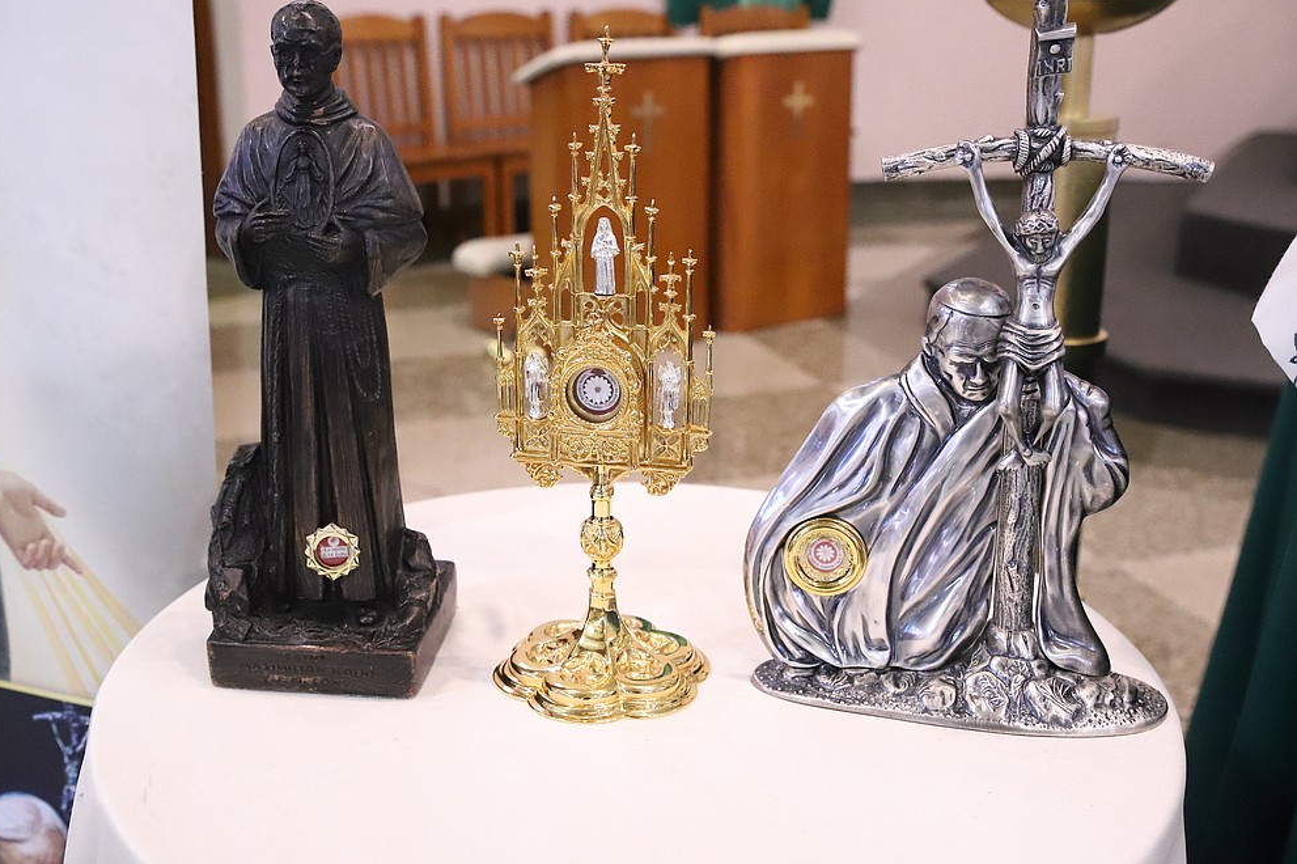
The silver kneeling figure statue at <931, 550> is approximately 30 cm in width.
The object referred to as the bronze friar statue at <322, 399> is roughly 50 cm long.
The camera depth at the silver statue oval base at <978, 694> is 150 cm.
Relative to the camera, the silver kneeling figure statue at <931, 550> sits at a depth of 151 cm.
The camera sees the round table at <593, 775> at a depth of 145 cm.
